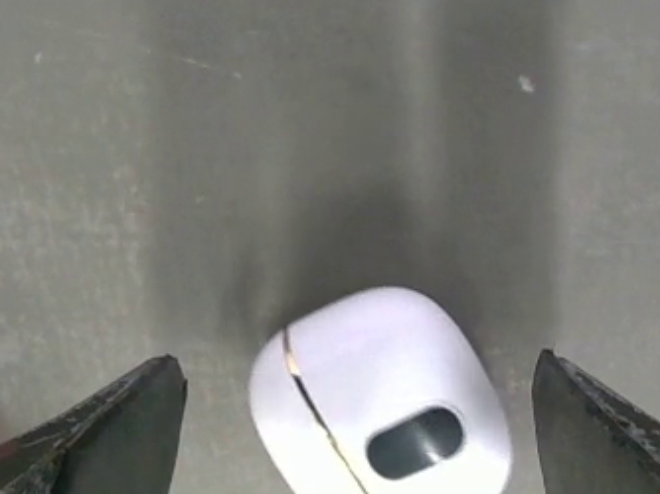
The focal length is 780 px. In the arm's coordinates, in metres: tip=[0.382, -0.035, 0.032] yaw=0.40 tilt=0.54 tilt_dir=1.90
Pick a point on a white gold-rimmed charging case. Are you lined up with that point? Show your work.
White gold-rimmed charging case: pixel (374, 406)
Where the gripper would land: (357, 374)
Gap right in the picture ≈ 0.003 m
Gap up in the picture ≈ -0.003 m
Picture right, in the arm's axes = (cos(yaw), sin(yaw)) = (cos(0.40), sin(0.40)) = (0.921, 0.389)
Picture up, in the arm's axes = (-sin(yaw), cos(yaw)) = (-0.389, 0.921)
Move = gap right × picture right + gap up × picture up = 0.003 × (0.921, 0.389) + (-0.003) × (-0.389, 0.921) = (0.004, -0.002) m
Target = tip + move = (0.382, -0.035) + (0.004, -0.002) = (0.386, -0.037) m
Length of the move = √(0.004² + (-0.002)²) = 0.004 m
Lined up (within 0.02 m)? 0.004 < 0.02, so yes
